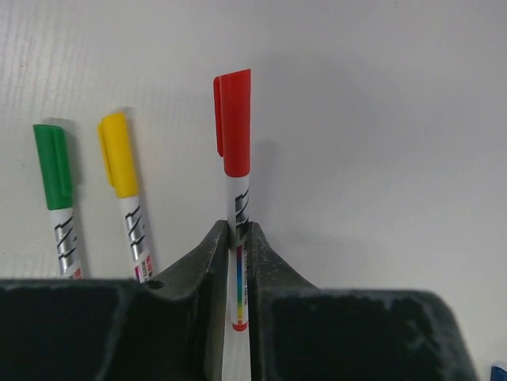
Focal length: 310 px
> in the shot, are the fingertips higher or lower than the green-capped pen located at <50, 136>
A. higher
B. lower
B
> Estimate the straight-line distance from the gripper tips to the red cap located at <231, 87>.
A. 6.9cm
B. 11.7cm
A
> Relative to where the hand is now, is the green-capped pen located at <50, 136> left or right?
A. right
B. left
B
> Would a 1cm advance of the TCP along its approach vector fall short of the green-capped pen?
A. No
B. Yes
B
